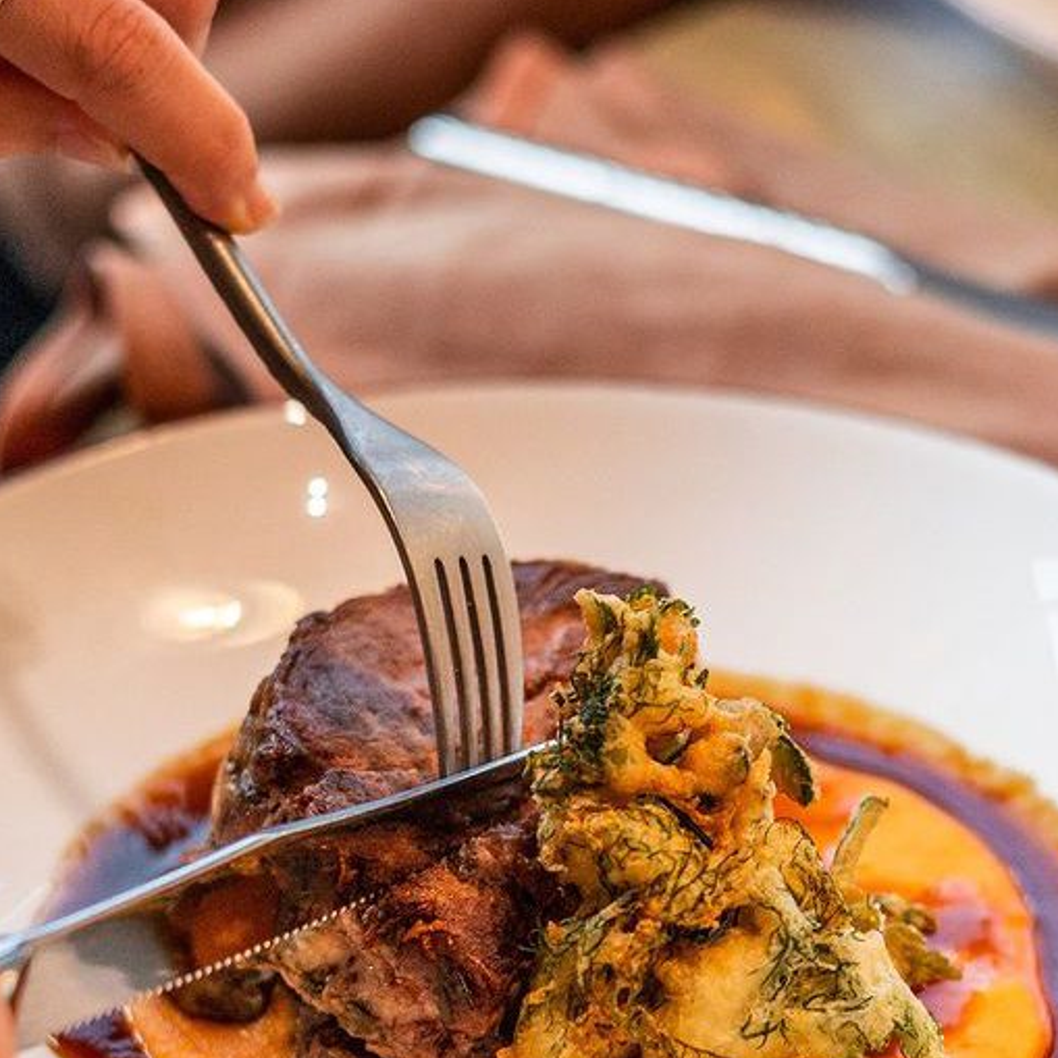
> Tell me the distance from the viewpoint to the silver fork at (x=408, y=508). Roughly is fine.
around 54 cm
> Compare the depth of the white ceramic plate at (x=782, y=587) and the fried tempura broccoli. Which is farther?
the white ceramic plate
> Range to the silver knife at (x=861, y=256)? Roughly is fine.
around 74 cm
